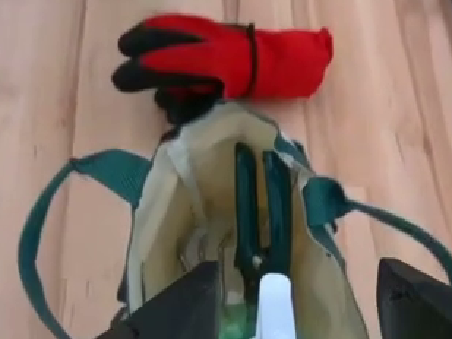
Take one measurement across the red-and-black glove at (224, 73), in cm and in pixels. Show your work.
Physical size ≈ 16.9 cm
Opposite edges: (123, 63), (319, 84)
Size in pixels = √((319 − 123)² + (84 − 63)²) = 197 px
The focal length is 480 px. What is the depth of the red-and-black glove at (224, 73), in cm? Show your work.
Distance = focal length × physical size ÷ size in pixels = 480 × 16.9 ÷ 197 = 41.2 cm
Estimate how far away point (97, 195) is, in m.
0.397
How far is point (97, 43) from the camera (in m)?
0.453
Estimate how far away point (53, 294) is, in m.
0.364
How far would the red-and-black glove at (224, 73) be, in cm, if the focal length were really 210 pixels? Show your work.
Distance = focal length × physical size ÷ size in pixels = 210 × 16.9 ÷ 197 = 18.0 cm
